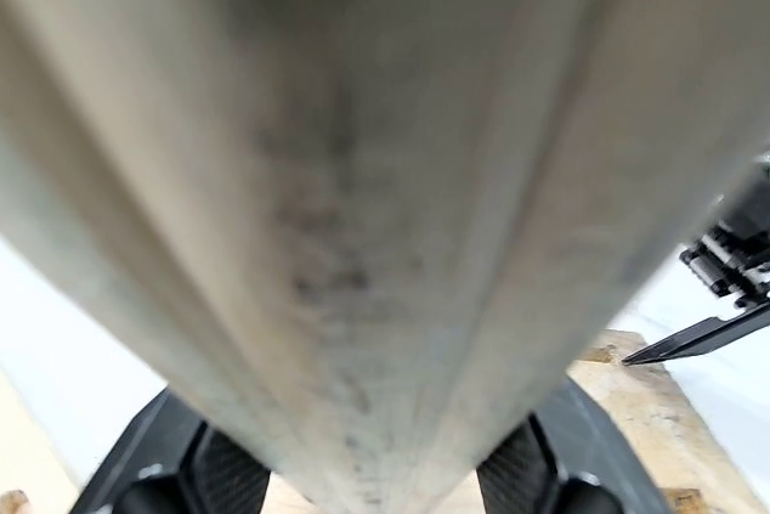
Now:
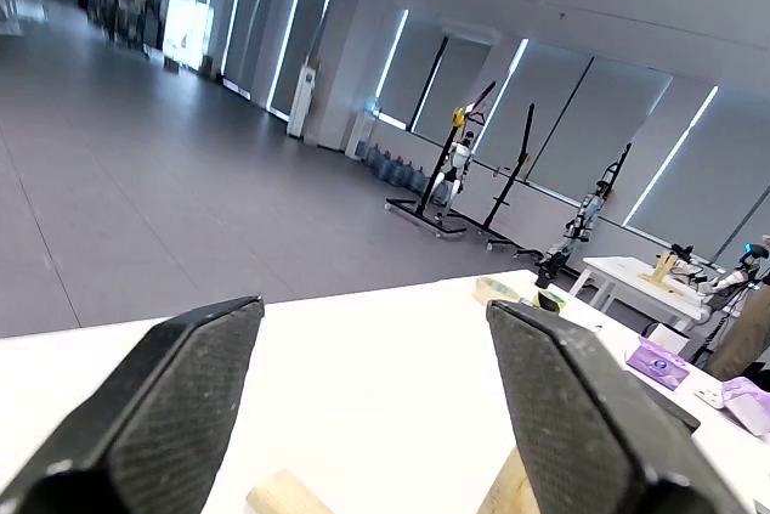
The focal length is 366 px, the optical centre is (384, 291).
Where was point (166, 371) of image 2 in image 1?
on the gripper
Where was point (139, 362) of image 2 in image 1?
on the gripper
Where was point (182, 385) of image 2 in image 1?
on the gripper
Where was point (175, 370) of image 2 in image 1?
on the gripper
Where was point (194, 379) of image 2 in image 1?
on the gripper
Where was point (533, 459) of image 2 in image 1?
on the gripper
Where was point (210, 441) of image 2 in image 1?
on the gripper
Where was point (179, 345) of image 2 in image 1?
on the gripper
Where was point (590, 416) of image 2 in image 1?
on the gripper
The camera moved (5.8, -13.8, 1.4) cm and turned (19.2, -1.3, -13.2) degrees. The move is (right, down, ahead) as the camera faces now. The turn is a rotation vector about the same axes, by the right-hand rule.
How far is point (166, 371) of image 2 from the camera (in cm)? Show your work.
Same point in image 1: it moves with the camera, so can't triangulate
Depth by eye ≈ 6.1 cm
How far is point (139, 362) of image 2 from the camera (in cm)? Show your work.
Same point in image 1: it moves with the camera, so can't triangulate
Depth by eye ≈ 6.2 cm
